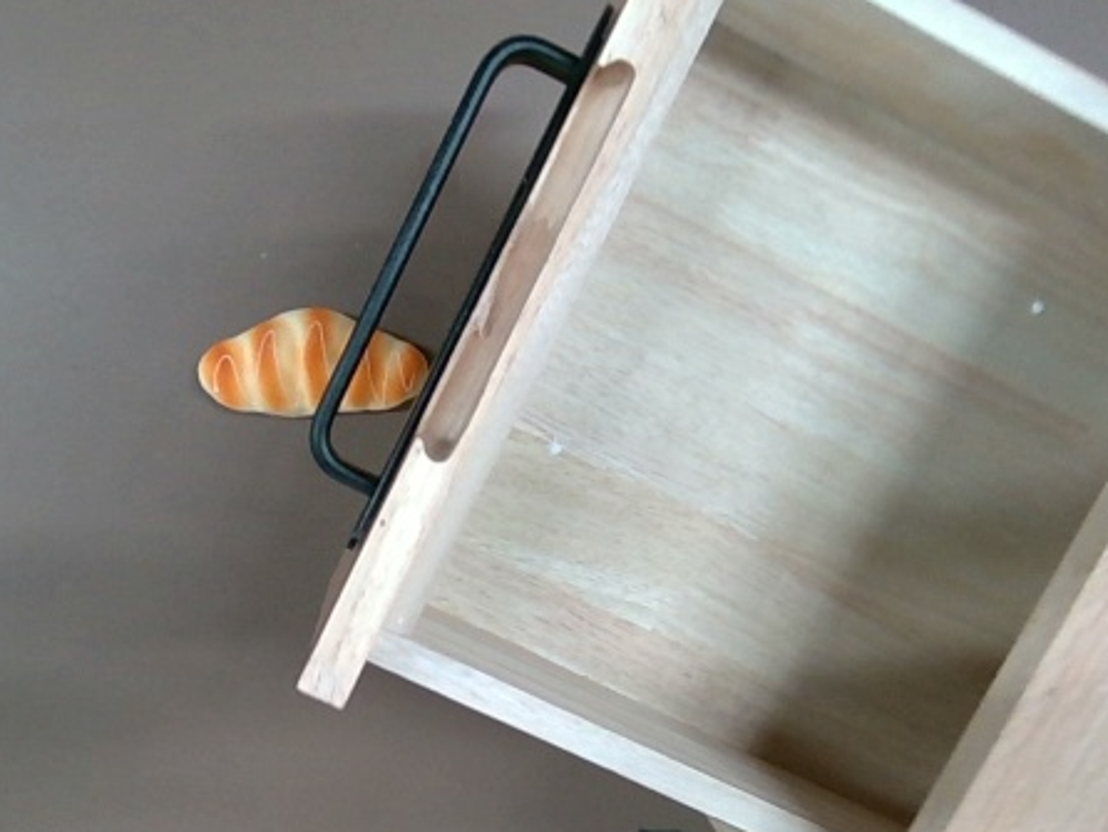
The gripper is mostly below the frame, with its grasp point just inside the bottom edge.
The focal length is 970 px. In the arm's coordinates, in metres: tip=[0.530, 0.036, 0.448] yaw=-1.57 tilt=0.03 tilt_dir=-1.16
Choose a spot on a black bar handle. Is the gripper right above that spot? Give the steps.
Black bar handle: pixel (535, 53)
Spot straight below the gripper: (363, 596)
Gap right in the picture ≈ 0.060 m
Gap up in the picture ≈ 0.174 m
Picture right, in the arm's axes = (cos(yaw), sin(yaw)) = (cos(-1.57), sin(-1.57)) = (0.001, -1.000)
Picture up, in the arm's axes = (-sin(yaw), cos(yaw)) = (1.000, 0.001)
Move = gap right · picture right + gap up · picture up = 0.060 · (0.001, -1.000) + 0.174 · (1.000, 0.001) = (0.174, -0.060) m
New position = tip + move = (0.530, 0.036) + (0.174, -0.060) = (0.704, -0.024) m
Distance to move = √(0.174² + (-0.060)²) = 0.184 m
Lined up (within 0.02 m)? 0.184 ≥ 0.02, so no
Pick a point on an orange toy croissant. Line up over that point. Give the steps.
Orange toy croissant: pixel (274, 368)
Spot straight below the gripper: (363, 596)
Gap right in the picture ≈ -0.057 m
Gap up in the picture ≈ 0.065 m
Picture right, in the arm's axes = (cos(yaw), sin(yaw)) = (cos(-1.57), sin(-1.57)) = (0.001, -1.000)
Picture up, in the arm's axes = (-sin(yaw), cos(yaw)) = (1.000, 0.001)
Move = gap right · picture right + gap up · picture up = -0.057 · (0.001, -1.000) + 0.065 · (1.000, 0.001) = (0.065, 0.057) m
New position = tip + move = (0.530, 0.036) + (0.065, 0.057) = (0.595, 0.093) m
Distance to move = √(0.065² + 0.057²) = 0.086 m
Already lined up (within 0.02 m)? 0.086 ≥ 0.02, so no
